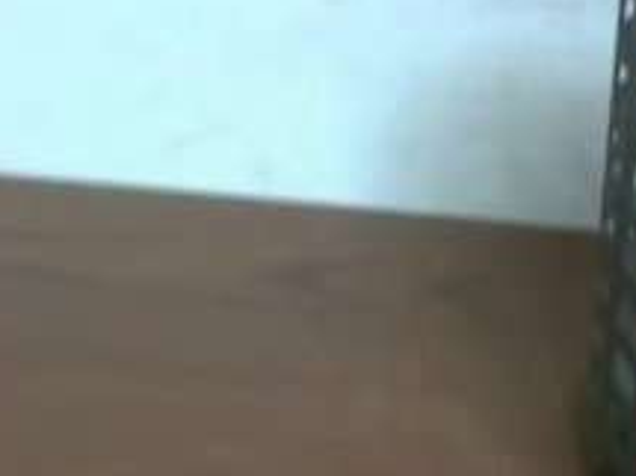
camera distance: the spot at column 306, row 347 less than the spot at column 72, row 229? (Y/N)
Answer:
Y
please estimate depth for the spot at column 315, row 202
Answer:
24.9 inches
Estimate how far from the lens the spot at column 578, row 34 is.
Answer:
22.6 inches
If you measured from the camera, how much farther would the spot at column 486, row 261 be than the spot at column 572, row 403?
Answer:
5.4 inches
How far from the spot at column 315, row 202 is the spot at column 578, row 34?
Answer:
7.7 inches
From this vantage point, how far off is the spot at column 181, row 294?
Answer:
20.2 inches
